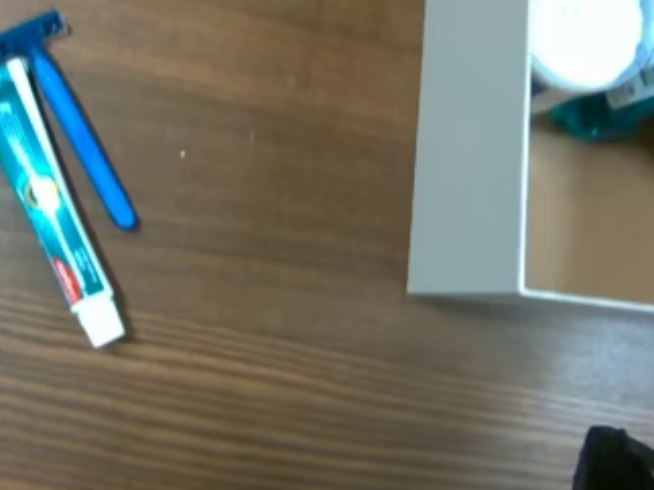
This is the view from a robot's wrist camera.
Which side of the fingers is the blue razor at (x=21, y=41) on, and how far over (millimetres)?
118 mm left, roughly.
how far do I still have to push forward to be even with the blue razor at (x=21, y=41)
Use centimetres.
25.9 cm in the pointing direction.
